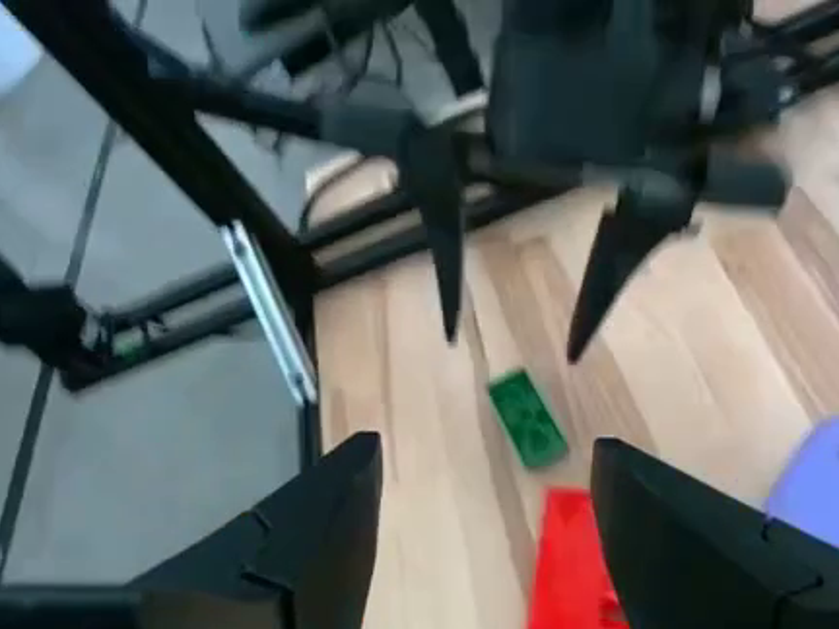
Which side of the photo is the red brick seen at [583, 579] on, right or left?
Right.
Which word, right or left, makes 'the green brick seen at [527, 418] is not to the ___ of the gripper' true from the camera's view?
Left.
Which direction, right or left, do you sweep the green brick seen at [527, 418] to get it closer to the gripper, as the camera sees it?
Left.
